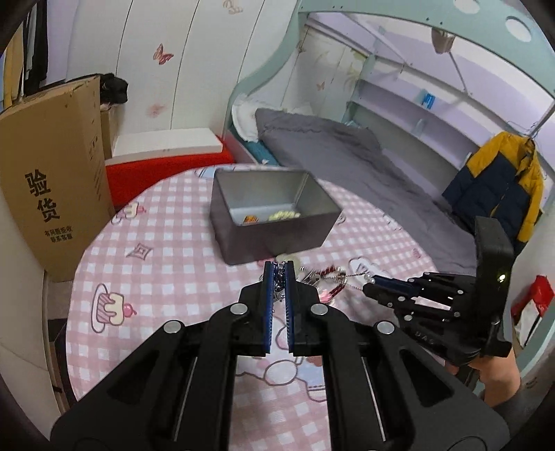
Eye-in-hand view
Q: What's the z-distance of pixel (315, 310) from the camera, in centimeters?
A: 7.7 centimeters.
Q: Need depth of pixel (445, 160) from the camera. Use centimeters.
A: 118.9 centimeters.
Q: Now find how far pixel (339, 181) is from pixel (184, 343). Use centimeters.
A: 96.5 centimeters.
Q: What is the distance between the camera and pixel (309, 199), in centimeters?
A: 32.0 centimeters.
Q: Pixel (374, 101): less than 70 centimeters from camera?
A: No.
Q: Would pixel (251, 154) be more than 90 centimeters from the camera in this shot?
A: Yes.
